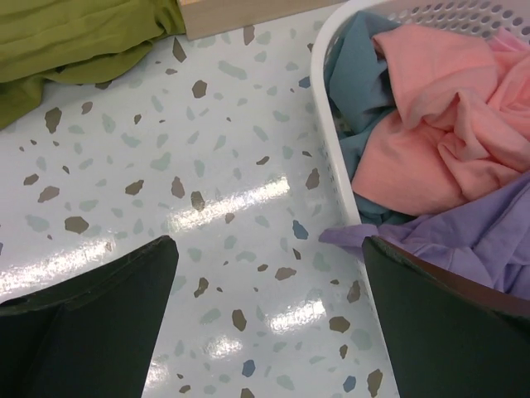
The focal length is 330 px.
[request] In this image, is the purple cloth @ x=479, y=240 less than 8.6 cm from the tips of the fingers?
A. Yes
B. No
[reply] B.
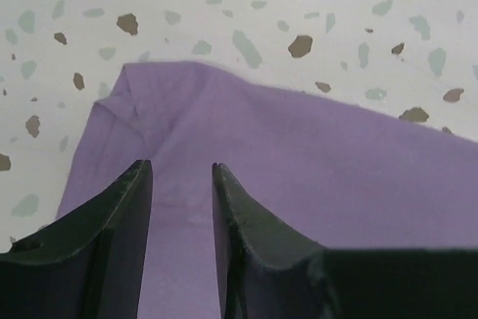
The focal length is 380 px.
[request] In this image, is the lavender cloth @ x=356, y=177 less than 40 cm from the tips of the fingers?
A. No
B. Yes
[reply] B.
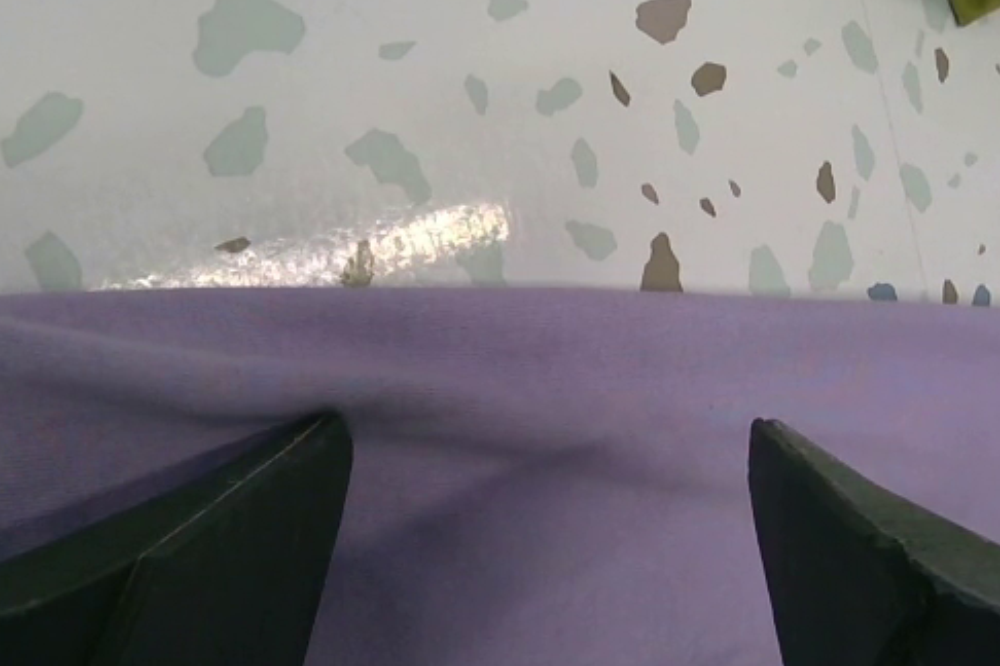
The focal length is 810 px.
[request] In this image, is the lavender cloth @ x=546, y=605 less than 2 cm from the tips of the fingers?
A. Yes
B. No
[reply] B.
